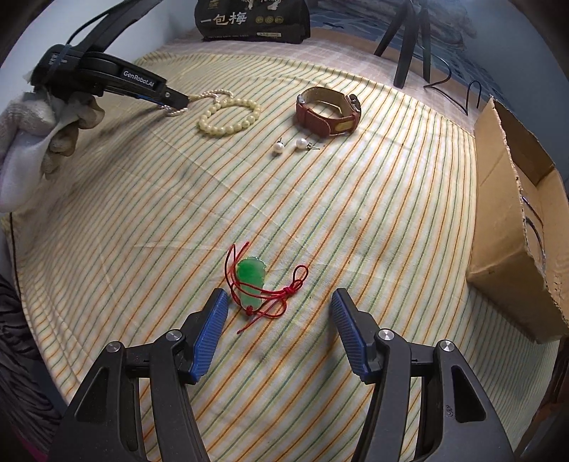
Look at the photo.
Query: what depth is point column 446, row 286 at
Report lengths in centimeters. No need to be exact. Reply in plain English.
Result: 12 centimetres.
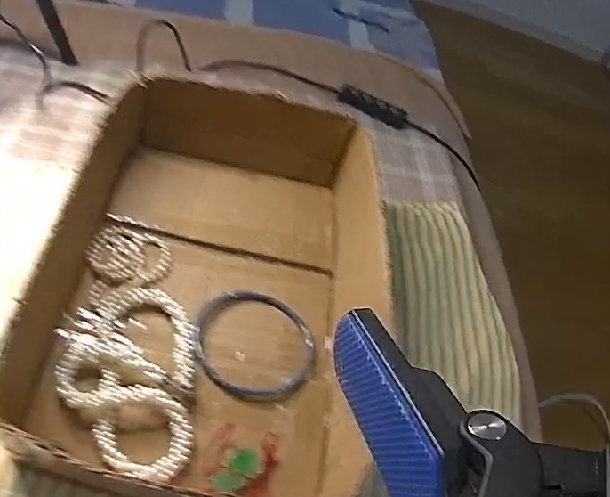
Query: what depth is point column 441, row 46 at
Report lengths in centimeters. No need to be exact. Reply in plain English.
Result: 144 centimetres.
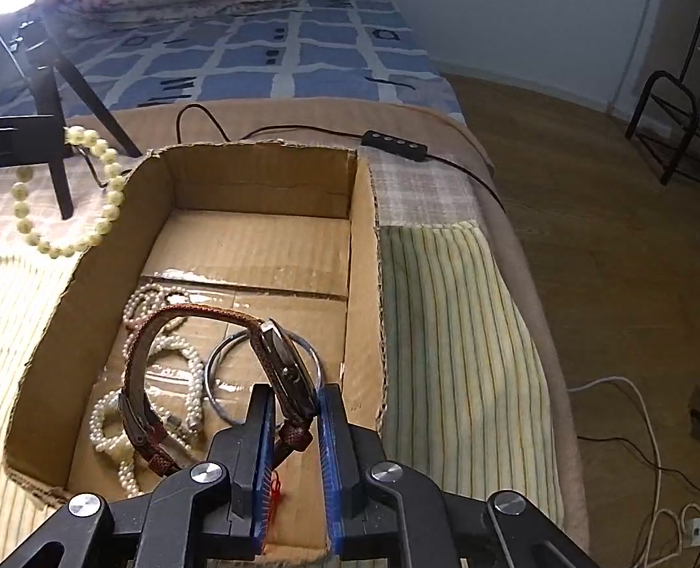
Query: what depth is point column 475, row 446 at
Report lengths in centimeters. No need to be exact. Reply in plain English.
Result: 22 centimetres.
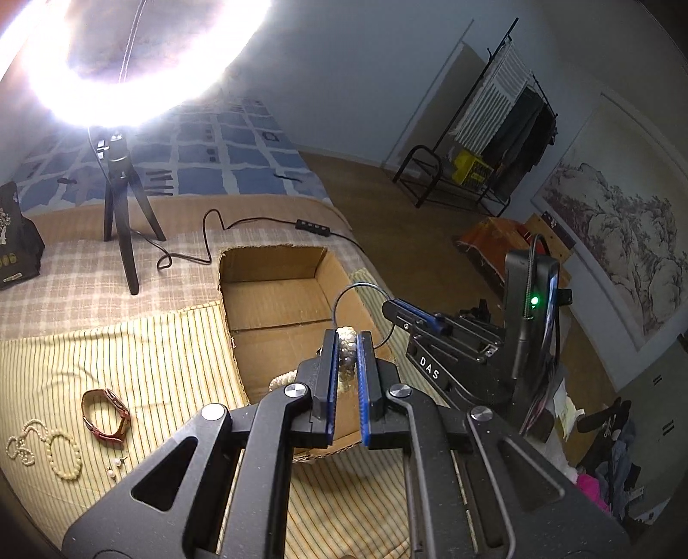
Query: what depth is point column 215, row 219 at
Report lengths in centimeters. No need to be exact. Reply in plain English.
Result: 43 centimetres.
